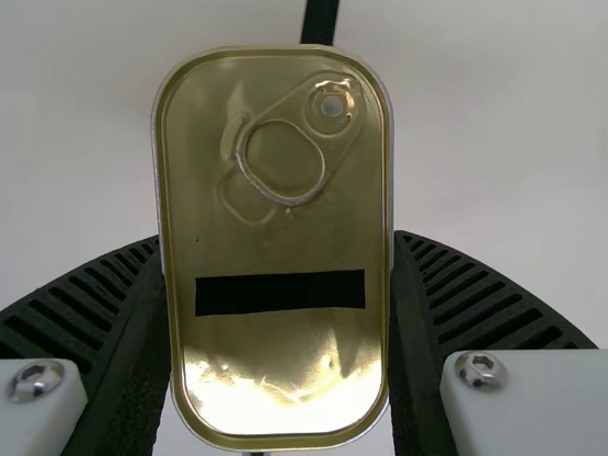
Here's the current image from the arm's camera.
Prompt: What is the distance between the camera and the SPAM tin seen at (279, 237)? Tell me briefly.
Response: The camera is 0.103 metres from the SPAM tin seen at (279, 237).

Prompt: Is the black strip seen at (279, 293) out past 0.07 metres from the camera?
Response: Yes

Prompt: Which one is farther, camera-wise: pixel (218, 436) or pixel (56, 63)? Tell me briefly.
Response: Pixel (56, 63), I'd say.

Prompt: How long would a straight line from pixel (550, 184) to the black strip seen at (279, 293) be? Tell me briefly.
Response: I'd say 0.217 metres.

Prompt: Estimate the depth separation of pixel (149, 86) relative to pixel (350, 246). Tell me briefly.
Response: Close to 0.128 metres.

